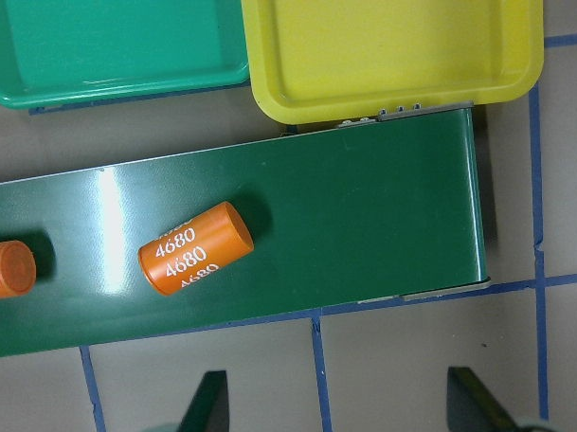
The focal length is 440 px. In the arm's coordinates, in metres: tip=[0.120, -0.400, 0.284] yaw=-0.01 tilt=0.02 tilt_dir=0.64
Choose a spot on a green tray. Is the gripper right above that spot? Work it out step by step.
Green tray: pixel (77, 51)
Spot straight below the gripper: (314, 267)
Gap right in the image ~ -0.218 m
Gap up in the image ~ 0.202 m
Image right, in the arm's axes = (cos(yaw), sin(yaw)) = (cos(-0.01), sin(-0.01)) = (1.000, -0.010)
Image up, in the arm's axes = (-sin(yaw), cos(yaw)) = (0.010, 1.000)
Move = gap right * image right + gap up * image up = -0.218 * (1.000, -0.010) + 0.202 * (0.010, 1.000) = (-0.216, 0.204) m
New position = tip + move = (0.120, -0.400) + (-0.216, 0.204) = (-0.096, -0.196) m
Length of the move = sqrt((-0.216)**2 + 0.204**2) = 0.297 m
Lined up (within 0.02 m)? 0.297 >= 0.02, so no
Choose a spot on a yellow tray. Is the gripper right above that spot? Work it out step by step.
Yellow tray: pixel (330, 59)
Spot straight below the gripper: (314, 267)
Gap right in the image ~ 0.020 m
Gap up in the image ~ 0.190 m
Image right, in the arm's axes = (cos(yaw), sin(yaw)) = (cos(-0.01), sin(-0.01)) = (1.000, -0.010)
Image up, in the arm's axes = (-sin(yaw), cos(yaw)) = (0.010, 1.000)
Move = gap right * image right + gap up * image up = 0.020 * (1.000, -0.010) + 0.190 * (0.010, 1.000) = (0.022, 0.190) m
New position = tip + move = (0.120, -0.400) + (0.022, 0.190) = (0.142, -0.210) m
Length of the move = sqrt(0.022**2 + 0.190**2) = 0.191 m
Lined up (within 0.02 m)? 0.191 >= 0.02, so no
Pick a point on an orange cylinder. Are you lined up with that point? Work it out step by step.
Orange cylinder: pixel (197, 248)
Spot straight below the gripper: (314, 267)
Gap right in the image ~ -0.094 m
Gap up in the image ~ 0.023 m
Image right, in the arm's axes = (cos(yaw), sin(yaw)) = (cos(-0.01), sin(-0.01)) = (1.000, -0.010)
Image up, in the arm's axes = (-sin(yaw), cos(yaw)) = (0.010, 1.000)
Move = gap right * image right + gap up * image up = -0.094 * (1.000, -0.010) + 0.023 * (0.010, 1.000) = (-0.094, 0.024) m
New position = tip + move = (0.120, -0.400) + (-0.094, 0.024) = (0.026, -0.376) m
Length of the move = sqrt((-0.094)**2 + 0.024**2) = 0.097 m
Lined up (within 0.02 m)? 0.097 >= 0.02, so no
